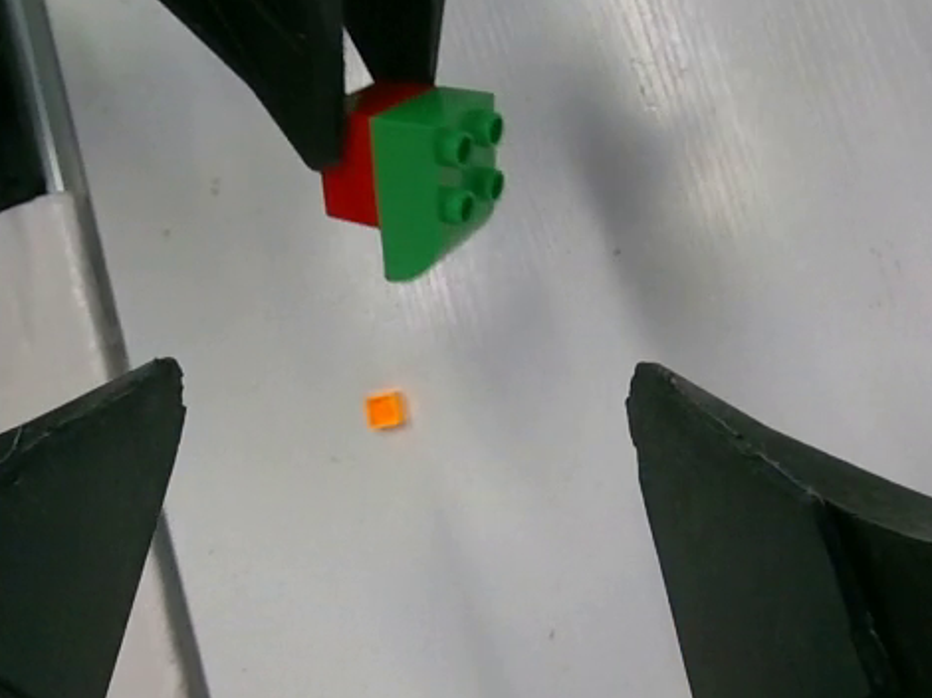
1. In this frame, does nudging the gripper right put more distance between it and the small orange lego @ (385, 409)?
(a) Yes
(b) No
(a)
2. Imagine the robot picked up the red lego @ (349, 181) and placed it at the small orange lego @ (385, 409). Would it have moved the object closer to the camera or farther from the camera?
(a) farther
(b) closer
(a)
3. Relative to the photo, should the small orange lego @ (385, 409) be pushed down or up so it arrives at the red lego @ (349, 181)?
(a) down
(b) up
(b)
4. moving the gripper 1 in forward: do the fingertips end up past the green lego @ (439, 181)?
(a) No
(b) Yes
(a)
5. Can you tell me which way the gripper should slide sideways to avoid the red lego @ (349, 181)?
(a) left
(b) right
(b)
